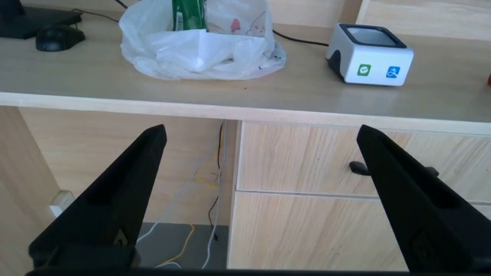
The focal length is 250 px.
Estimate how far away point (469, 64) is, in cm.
52.0
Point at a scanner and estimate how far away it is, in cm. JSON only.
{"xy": [370, 56], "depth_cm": 35.3}
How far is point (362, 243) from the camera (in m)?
0.477
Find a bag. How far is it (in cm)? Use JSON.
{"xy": [199, 50], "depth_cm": 26.5}
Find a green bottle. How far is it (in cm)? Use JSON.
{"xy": [188, 14], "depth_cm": 42.2}
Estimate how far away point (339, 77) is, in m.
0.399
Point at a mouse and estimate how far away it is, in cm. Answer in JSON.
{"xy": [56, 38], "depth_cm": 41.1}
